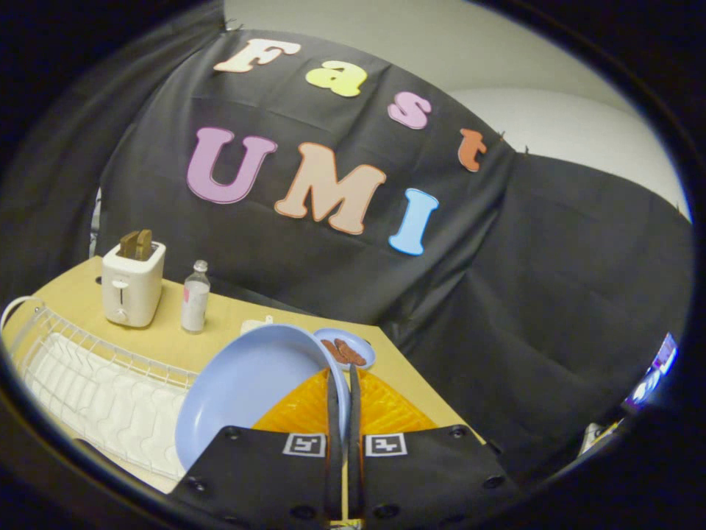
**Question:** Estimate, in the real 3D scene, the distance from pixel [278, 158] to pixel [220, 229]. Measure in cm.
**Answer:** 36.2 centimetres or so.

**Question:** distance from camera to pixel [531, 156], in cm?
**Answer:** Roughly 103.7 centimetres.

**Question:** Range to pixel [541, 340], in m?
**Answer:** Roughly 0.774 metres from the viewpoint.

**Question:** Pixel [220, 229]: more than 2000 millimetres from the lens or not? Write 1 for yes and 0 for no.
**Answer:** 0

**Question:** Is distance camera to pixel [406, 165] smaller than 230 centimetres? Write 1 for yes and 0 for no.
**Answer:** 1

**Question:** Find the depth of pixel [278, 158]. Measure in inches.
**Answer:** Pixel [278, 158] sits about 30.3 inches away.

